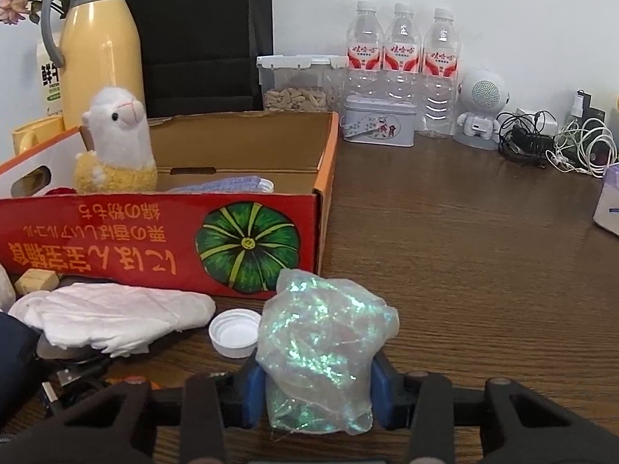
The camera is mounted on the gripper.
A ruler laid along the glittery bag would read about 0.057 m.
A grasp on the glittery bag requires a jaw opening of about 0.038 m.
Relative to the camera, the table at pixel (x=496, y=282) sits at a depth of 0.248 m.
